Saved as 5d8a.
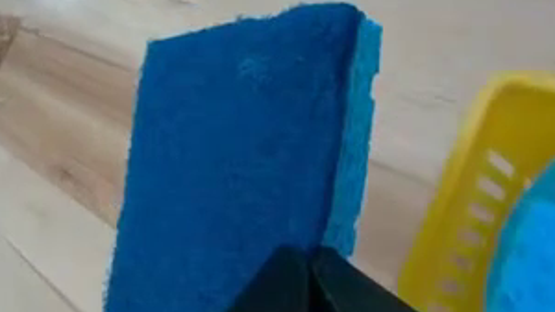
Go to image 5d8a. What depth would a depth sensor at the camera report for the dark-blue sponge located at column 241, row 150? 12.9 centimetres
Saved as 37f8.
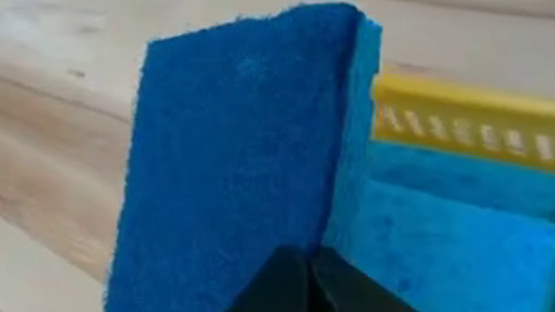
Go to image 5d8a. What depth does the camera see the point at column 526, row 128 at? 15.6 centimetres
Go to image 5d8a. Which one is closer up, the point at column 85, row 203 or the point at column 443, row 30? The point at column 443, row 30
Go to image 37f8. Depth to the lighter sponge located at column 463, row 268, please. 14.2 centimetres
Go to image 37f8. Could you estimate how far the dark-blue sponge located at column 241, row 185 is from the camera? 12.0 centimetres
